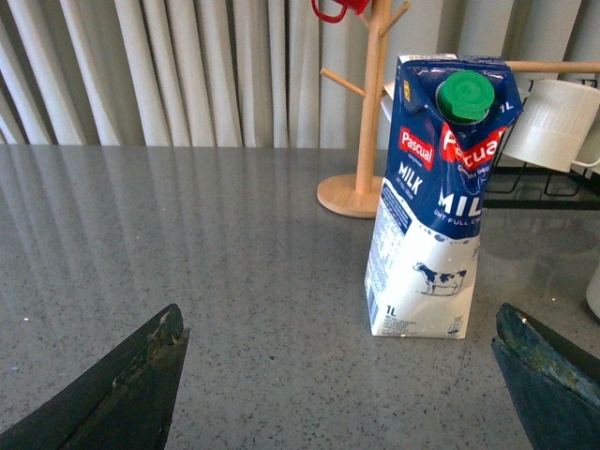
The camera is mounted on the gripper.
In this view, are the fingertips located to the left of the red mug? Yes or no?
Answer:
Yes.
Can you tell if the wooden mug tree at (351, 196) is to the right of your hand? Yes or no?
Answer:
Yes.
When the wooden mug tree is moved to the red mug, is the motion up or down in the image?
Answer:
up
